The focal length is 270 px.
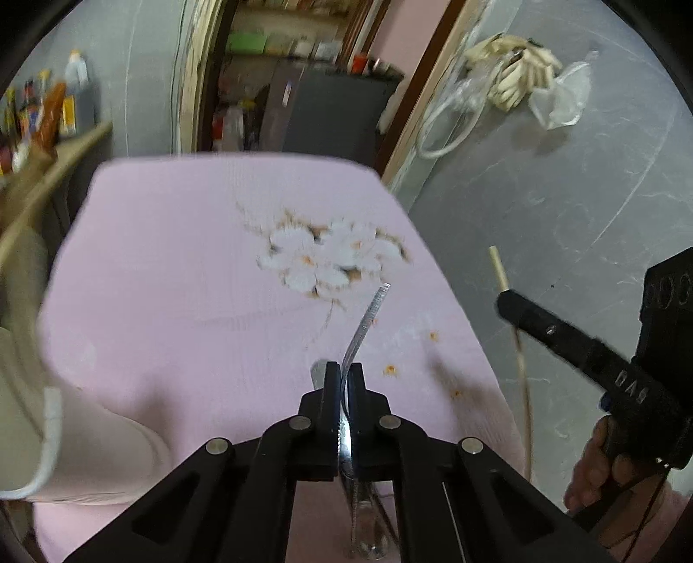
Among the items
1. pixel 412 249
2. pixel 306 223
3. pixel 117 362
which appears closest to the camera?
pixel 117 362

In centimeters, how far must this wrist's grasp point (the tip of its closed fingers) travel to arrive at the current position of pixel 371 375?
9.4

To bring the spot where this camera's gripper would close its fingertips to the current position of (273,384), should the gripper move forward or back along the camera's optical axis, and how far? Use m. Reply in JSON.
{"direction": "forward", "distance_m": 0.059}

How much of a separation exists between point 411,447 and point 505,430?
236 millimetres

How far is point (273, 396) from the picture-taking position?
0.603ft

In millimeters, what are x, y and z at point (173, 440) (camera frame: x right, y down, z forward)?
(-117, 96, 140)

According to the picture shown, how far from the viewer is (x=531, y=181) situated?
526 millimetres

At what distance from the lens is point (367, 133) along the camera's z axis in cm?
106.4

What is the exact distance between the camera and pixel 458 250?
0.818m

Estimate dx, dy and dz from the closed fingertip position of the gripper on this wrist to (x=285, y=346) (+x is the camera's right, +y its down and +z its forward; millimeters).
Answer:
(-46, 1, 81)

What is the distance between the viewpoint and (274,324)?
221 mm

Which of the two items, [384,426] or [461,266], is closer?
[384,426]

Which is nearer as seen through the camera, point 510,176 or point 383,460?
point 383,460

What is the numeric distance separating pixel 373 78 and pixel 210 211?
1.096m

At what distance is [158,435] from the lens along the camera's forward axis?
13.5cm

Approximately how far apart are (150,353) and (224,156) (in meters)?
0.320

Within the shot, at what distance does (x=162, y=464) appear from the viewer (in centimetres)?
11.8

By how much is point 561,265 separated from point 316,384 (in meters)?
0.651

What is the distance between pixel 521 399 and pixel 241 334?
0.771m

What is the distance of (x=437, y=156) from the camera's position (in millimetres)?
740

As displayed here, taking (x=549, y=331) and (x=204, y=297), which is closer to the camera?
(x=549, y=331)

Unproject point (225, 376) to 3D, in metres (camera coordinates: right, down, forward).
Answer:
(-0.088, 0.055, 0.181)

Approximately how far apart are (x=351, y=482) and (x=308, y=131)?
1182 millimetres

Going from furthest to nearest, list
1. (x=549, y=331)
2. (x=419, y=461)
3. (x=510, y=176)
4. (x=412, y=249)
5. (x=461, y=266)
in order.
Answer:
(x=461, y=266) > (x=510, y=176) > (x=412, y=249) > (x=549, y=331) > (x=419, y=461)

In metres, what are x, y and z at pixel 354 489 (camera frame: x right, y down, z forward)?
(0.008, 0.133, 0.155)

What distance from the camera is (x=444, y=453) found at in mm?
68

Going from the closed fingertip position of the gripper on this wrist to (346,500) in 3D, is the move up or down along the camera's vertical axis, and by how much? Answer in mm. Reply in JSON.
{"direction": "down", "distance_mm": 104}
